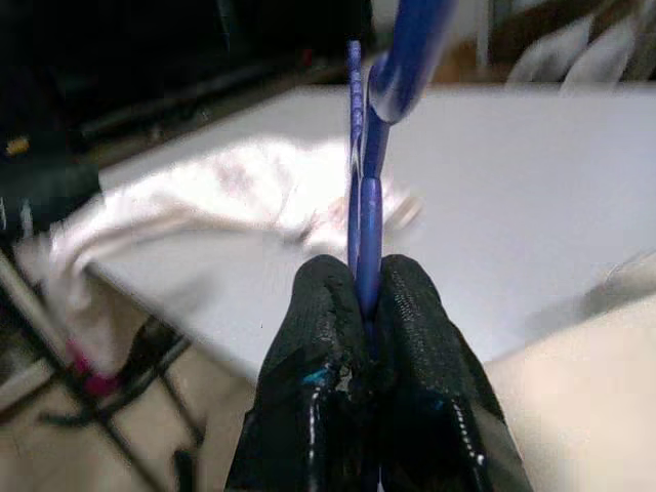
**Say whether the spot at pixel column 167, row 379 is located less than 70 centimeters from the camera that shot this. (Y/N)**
N

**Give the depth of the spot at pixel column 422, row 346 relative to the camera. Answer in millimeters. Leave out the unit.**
64

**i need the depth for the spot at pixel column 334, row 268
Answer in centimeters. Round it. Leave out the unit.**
8

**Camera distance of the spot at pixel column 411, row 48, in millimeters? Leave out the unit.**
62

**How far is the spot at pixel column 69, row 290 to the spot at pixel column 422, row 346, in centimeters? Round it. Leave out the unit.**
54

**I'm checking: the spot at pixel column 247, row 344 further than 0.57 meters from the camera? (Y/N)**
N

